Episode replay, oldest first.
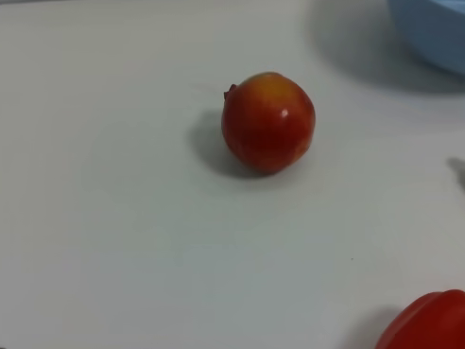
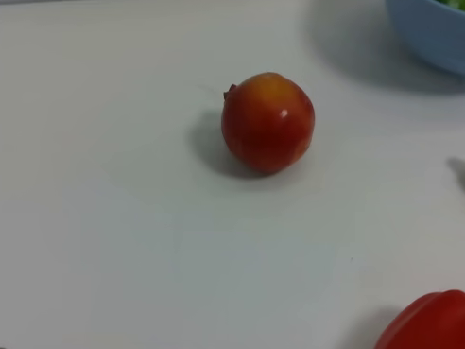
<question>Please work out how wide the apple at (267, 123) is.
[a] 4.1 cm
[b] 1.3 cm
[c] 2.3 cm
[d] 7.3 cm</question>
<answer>d</answer>
